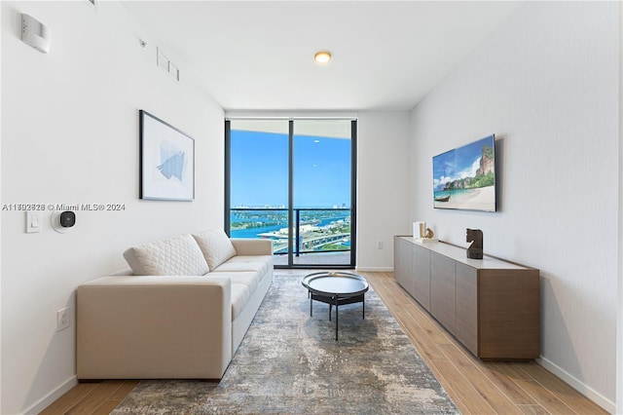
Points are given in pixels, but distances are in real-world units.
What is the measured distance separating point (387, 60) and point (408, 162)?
6.92ft

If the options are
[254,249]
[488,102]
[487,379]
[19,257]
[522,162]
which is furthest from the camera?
[254,249]

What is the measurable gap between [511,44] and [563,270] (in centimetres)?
181

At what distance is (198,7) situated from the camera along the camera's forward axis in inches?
85.9

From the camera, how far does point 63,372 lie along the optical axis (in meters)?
1.68

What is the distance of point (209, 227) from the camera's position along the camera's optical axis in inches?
161

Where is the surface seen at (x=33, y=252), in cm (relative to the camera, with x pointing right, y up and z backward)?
(-151, -25, -150)

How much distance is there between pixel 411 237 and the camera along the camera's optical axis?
13.3 feet

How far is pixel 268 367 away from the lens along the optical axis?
194 cm

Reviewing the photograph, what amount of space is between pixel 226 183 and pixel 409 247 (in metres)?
3.20

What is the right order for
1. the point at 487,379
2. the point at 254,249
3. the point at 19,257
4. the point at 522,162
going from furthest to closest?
the point at 254,249 → the point at 522,162 → the point at 487,379 → the point at 19,257

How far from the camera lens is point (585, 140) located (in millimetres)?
1654

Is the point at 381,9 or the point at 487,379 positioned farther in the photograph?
the point at 381,9

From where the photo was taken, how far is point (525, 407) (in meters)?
1.58

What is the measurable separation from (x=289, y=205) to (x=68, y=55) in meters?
3.49

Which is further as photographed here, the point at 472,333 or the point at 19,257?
the point at 472,333

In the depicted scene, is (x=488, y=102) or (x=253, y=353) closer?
(x=253, y=353)

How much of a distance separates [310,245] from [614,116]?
14.3ft

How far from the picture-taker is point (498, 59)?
2.44 m

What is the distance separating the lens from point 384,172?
187 inches

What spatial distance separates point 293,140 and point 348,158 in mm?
1018

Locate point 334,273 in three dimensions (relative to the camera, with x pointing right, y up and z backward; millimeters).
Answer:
(262, -752, -3172)

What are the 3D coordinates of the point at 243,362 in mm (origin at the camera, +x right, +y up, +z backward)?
(-486, -1116, -1993)
